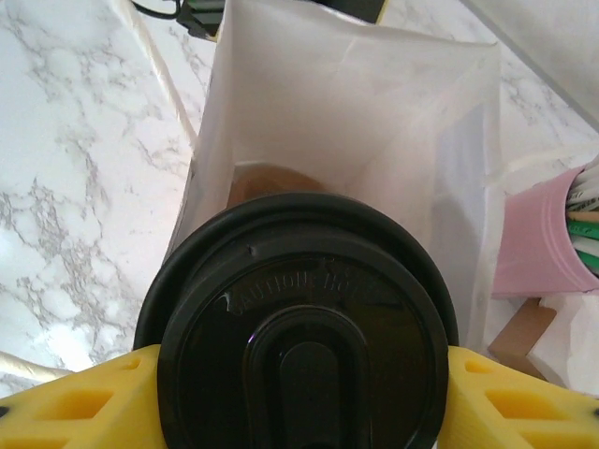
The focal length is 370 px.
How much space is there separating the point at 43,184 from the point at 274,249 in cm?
39.9

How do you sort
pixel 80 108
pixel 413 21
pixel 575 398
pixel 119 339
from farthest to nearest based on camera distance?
pixel 413 21 > pixel 80 108 > pixel 119 339 > pixel 575 398

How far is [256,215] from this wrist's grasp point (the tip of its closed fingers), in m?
0.040

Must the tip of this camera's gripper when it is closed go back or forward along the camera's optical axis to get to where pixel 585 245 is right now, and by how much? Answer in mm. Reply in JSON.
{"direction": "forward", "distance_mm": 164}

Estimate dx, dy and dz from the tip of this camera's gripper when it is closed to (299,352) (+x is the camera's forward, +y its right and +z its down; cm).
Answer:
(-1.3, 0.0, -0.8)

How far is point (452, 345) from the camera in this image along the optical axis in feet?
0.312

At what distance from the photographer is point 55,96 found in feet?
1.315

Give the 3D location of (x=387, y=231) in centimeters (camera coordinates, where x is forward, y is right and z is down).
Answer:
(9.7, 2.3, 0.1)

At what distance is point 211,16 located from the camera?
7.56 inches

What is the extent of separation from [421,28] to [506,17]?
4.76 inches

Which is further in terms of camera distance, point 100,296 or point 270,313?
point 100,296

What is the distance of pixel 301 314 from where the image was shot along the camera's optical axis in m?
0.082

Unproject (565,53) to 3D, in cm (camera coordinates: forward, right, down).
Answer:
(47.1, 34.2, -22.3)

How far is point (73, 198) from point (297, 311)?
1.254 feet

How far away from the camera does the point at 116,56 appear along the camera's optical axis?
41.9cm

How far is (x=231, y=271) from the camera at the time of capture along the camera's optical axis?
0.266 ft

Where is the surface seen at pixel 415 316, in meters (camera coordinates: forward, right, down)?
(0.085, 0.027, 0.021)

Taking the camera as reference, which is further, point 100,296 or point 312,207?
point 100,296

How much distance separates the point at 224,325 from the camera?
0.083 m

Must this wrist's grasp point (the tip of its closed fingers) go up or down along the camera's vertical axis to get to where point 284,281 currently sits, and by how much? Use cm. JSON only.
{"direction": "up", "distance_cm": 2.3}

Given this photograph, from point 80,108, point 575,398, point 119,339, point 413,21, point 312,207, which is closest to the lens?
point 575,398

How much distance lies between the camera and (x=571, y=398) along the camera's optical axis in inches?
2.68

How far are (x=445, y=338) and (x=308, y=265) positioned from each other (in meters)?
0.037

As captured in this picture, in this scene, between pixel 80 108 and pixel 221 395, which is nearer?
pixel 221 395

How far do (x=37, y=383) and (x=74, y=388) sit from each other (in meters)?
0.355

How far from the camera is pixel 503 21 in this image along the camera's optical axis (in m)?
0.494

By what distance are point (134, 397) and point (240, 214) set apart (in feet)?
0.150
